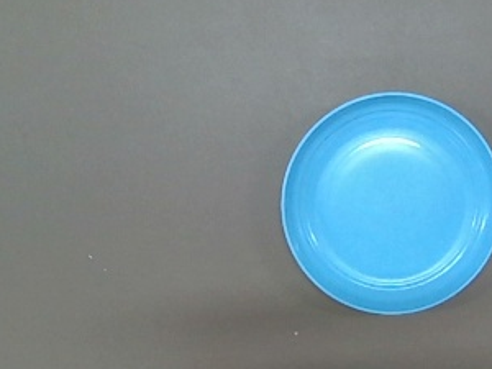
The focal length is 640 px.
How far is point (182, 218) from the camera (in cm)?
58.8
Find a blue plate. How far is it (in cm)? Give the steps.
Position in the image: (391, 207)
Opposite edges: (313, 282), (471, 124)
Size in the image = √((471 − 313)² + (282 − 124)²) = 223 px
True size ≈ 19.7 cm
Distance from the camera = focal length × true size / size in the image = 640 × 19.7 / 223 = 56.5 cm
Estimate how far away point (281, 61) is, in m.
0.57
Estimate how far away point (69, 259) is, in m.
0.59
